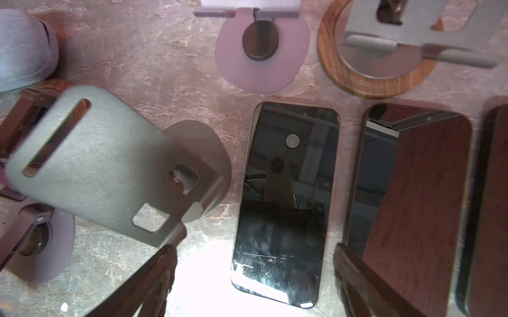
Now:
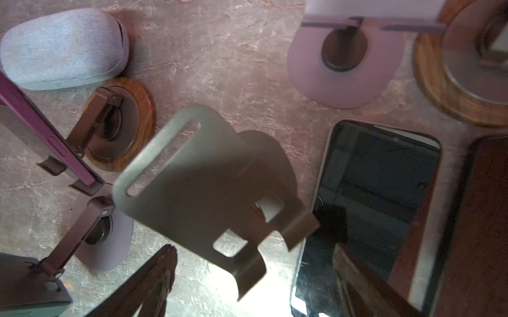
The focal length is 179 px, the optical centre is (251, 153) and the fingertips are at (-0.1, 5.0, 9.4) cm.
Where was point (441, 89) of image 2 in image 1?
[337, 70]
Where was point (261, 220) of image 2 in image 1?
[179, 194]
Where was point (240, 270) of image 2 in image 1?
[164, 240]
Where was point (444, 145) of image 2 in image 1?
[345, 116]
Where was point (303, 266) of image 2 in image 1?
[239, 238]
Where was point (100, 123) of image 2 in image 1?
[27, 126]
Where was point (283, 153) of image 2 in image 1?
[217, 138]
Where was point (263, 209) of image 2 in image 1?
[183, 184]
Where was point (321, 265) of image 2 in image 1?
[255, 235]
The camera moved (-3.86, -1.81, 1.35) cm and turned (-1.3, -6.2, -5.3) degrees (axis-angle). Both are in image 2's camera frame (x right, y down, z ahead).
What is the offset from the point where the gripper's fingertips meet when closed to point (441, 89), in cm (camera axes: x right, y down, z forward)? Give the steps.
Same point in image 1: (337, 70)
Lens distortion: small
Corrected for the turn = (337, 70) rotated by (1.3, 6.2, 5.3) degrees = (372, 69)
Disparity in x = 372 - 441 = -69 px
Pixels from centre = 372 - 251 = 121 px
Depth = (focal length * move right - pixels from centre * move ahead) / disparity = (179 * (-3.86) - 121 * 1.35) / (-69) = (-690.94 - 163.35) / (-69) = -854.29 / (-69) = 12.4 cm
Right of the camera ≈ 13.3 cm
Down from the camera ≈ -4.2 cm
Offset = (right, down, depth) - fingertips = (13.3, -4.2, 12.4) - (-0.1, 5.0, 9.4) = (13.4, -9.2, 3.0) cm
Would closing now pinch that exact spot? no
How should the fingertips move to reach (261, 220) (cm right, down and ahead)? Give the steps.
Same point in image 1: (179, 194)
Lens distortion: small
Corrected for the turn = (179, 194) rotated by (1.3, 6.2, 5.3) degrees = (198, 183)
Disparity in x = 198 - 261 = -63 px
Pixels from centre = 198 - 251 = -53 px
Depth = (focal length * move right - pixels from centre * move ahead) / disparity = (179 * (-3.86) - (-53) * 1.35) / (-63) = (-690.94 - (-71.55)) / (-63) = -619.39 / (-63) = 9.8 cm
Right of the camera ≈ 0.6 cm
Down from the camera ≈ 3.5 cm
Offset = (right, down, depth) - fingertips = (0.6, 3.5, 9.8) - (-0.1, 5.0, 9.4) = (0.7, -1.5, 0.4) cm
Would closing now pinch that exact spot? maybe
